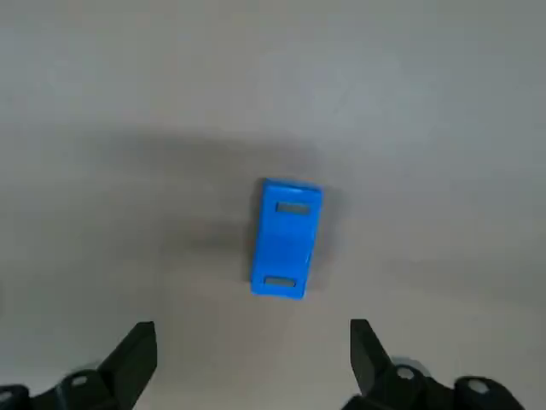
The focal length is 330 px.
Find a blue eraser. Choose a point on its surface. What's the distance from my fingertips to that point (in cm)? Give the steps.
Where the fingertips would meet: pixel (256, 322), depth ≈ 15.6 cm
Blue eraser: pixel (291, 204), depth ≈ 29.3 cm
Ahead = object depth - fingertip depth = 29.3 - 15.6 = 13.7 cm
Right of the fingertips ≈ 2.4 cm
Down from the fingertips ≈ -5.6 cm
Distance = sqrt(ahead^2 + right^2 + down^2) = sqrt(13.7^2 + 2.4^2 + (-5.6)^2) = 15.0 cm
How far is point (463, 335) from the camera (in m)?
0.351
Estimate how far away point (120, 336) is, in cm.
36.3
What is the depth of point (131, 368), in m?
0.117
